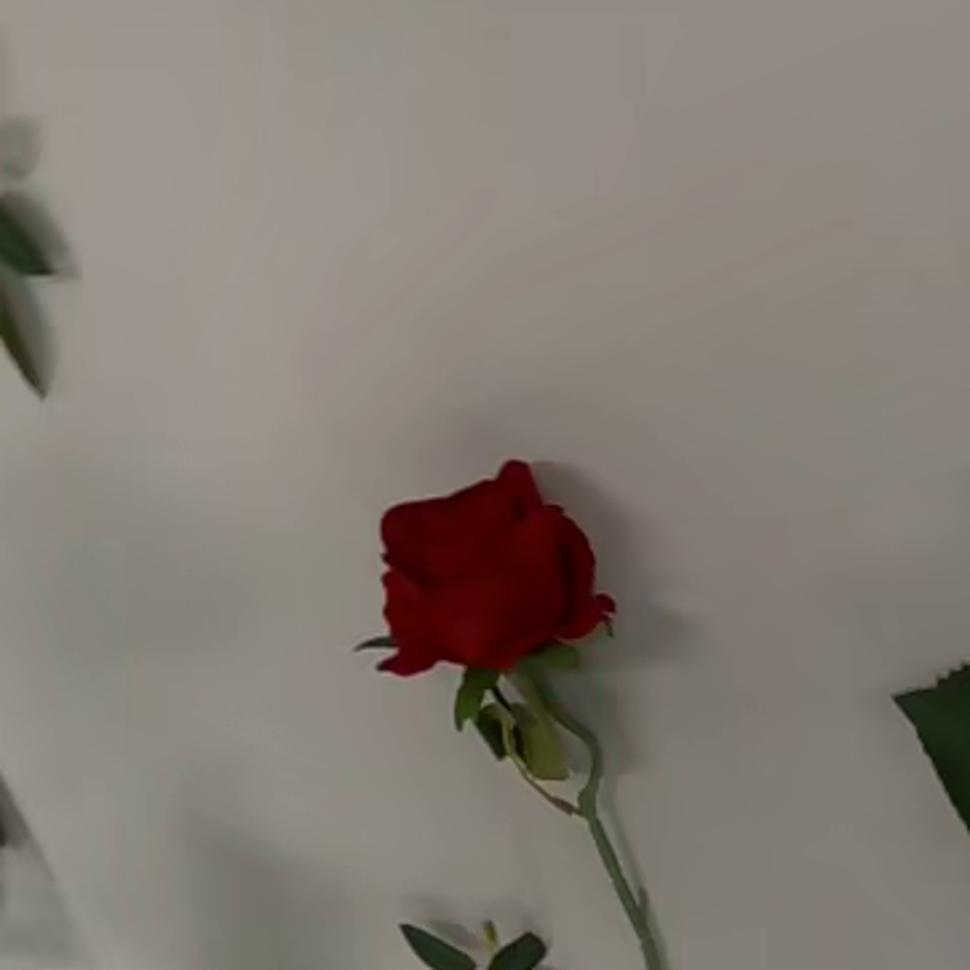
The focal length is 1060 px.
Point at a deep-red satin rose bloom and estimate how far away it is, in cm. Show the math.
Location: (498, 573)
Opposite edges: (384, 613), (584, 537)
Size in pixels = √((584 − 384)² + (613 − 537)²) = 214 px
True size ≈ 7.8 cm
Depth = focal length × true size ÷ size in pixels = 1060 × 7.8 ÷ 214 = 38.6 cm
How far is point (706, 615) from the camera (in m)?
0.39
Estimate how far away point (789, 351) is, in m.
0.33
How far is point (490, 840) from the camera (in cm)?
49.4
